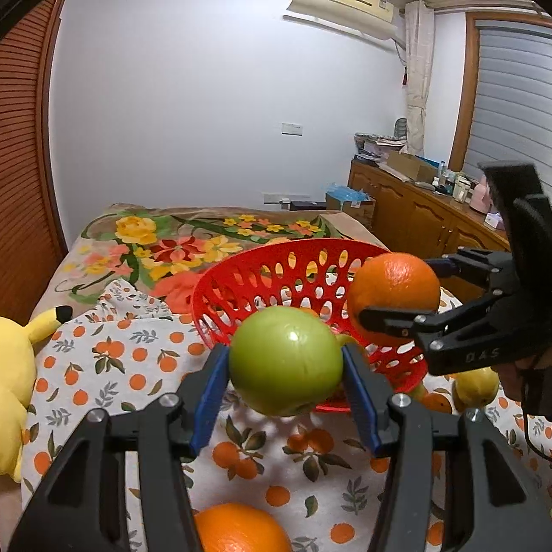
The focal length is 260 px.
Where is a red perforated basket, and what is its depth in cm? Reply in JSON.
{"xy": [299, 273], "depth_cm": 34.4}
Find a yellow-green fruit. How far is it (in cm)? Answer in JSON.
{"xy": [476, 388], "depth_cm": 21.9}
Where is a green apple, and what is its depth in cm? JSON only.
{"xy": [285, 355], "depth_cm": 9.5}
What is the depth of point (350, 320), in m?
0.20
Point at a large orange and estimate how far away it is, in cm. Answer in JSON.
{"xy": [393, 280], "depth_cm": 18.0}
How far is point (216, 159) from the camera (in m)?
1.80
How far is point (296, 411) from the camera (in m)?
0.10
